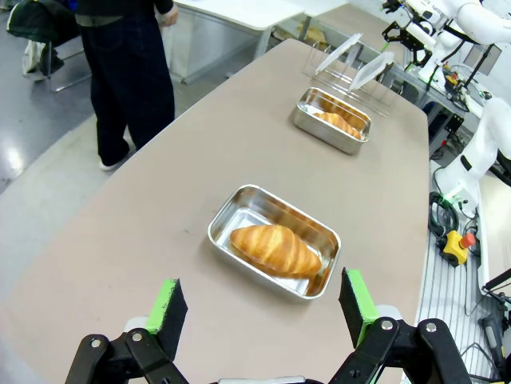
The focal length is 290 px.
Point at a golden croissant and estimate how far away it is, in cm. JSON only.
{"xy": [272, 247], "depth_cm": 42.0}
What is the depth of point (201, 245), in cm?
43.9
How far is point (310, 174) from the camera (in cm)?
59.1
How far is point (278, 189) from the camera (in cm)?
54.5
